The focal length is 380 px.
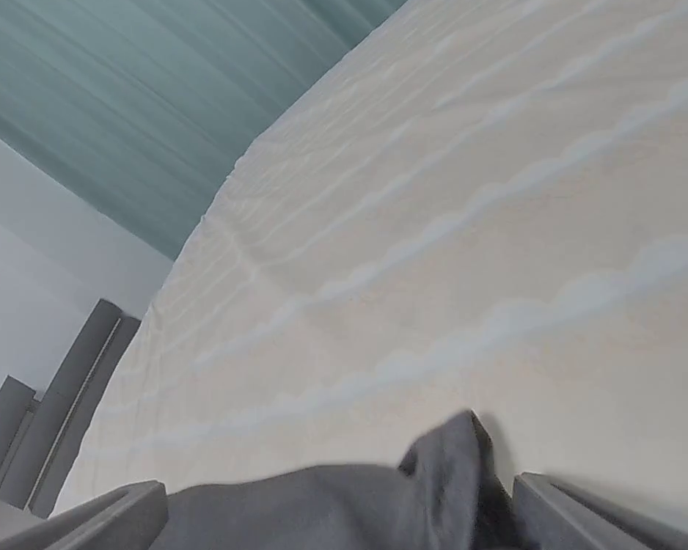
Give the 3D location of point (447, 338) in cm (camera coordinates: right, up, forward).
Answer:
(4.2, -2.6, 15.1)

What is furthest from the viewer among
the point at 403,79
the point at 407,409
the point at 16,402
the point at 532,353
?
the point at 16,402

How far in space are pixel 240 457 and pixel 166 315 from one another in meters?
0.504

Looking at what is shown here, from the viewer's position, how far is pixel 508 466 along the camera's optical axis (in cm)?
10.1

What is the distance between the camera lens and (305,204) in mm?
393

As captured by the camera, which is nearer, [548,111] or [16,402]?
[548,111]

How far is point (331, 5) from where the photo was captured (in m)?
1.208

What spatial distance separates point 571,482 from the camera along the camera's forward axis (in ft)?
0.282

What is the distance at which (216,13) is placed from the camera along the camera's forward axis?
1.262 metres

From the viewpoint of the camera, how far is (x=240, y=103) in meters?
1.549

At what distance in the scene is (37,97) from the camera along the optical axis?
1539 mm

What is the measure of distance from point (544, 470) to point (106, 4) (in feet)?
6.370

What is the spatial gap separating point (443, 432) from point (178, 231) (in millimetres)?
2314

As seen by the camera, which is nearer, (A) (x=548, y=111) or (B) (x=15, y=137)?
(A) (x=548, y=111)

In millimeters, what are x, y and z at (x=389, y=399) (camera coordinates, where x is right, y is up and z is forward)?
(19, -52, 153)

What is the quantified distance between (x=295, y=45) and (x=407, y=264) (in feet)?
4.753

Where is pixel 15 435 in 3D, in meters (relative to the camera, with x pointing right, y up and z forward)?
(-1.560, -0.749, 1.345)

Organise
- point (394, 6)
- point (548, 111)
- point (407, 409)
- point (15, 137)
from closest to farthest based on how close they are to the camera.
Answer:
1. point (407, 409)
2. point (548, 111)
3. point (394, 6)
4. point (15, 137)

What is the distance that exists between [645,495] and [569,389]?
38 millimetres

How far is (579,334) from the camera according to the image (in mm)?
111

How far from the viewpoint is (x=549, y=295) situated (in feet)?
0.420

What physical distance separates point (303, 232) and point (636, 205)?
10.57 inches

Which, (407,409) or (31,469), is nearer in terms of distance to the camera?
(407,409)
